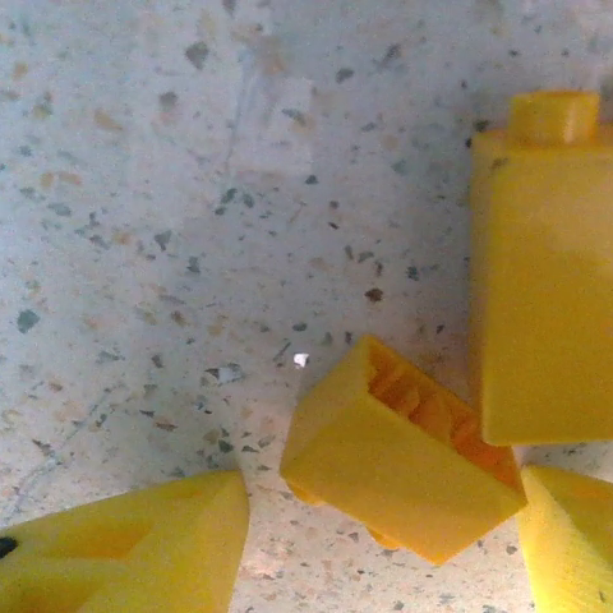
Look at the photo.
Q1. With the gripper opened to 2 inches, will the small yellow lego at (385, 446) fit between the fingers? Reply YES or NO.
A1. YES

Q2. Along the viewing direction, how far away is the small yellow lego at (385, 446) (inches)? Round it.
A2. 3

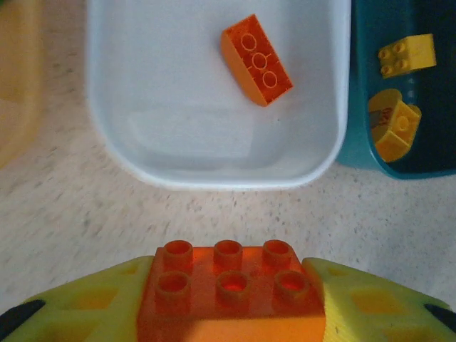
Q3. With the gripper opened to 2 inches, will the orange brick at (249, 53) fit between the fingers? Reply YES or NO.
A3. YES

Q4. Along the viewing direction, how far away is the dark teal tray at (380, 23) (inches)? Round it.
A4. 12

